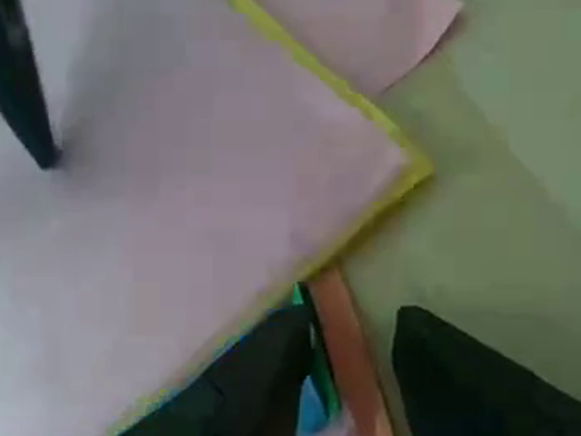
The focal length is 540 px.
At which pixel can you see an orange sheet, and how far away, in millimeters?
(347,376), 106 millimeters

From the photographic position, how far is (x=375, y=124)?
125mm

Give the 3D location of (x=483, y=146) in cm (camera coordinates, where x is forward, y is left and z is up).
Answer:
(11.3, -4.0, 1.5)

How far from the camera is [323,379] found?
10.8 centimetres

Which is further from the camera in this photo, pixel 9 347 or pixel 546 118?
pixel 9 347

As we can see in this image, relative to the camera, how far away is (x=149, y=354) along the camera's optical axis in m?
0.126

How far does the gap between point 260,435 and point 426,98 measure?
0.286 feet

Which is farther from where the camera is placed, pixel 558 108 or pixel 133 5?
pixel 133 5

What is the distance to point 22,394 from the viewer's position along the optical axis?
0.135 meters

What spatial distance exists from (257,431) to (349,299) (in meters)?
0.056

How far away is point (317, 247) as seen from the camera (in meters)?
0.119

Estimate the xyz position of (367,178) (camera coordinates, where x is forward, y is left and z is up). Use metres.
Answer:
(0.121, -0.017, 0.009)

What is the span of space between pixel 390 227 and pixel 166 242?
0.056 m

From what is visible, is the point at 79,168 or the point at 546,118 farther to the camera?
the point at 79,168

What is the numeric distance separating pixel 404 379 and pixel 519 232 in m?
0.036

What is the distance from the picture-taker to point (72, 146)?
0.523 feet

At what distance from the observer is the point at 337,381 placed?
0.107 meters

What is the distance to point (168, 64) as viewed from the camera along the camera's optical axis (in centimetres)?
15.7
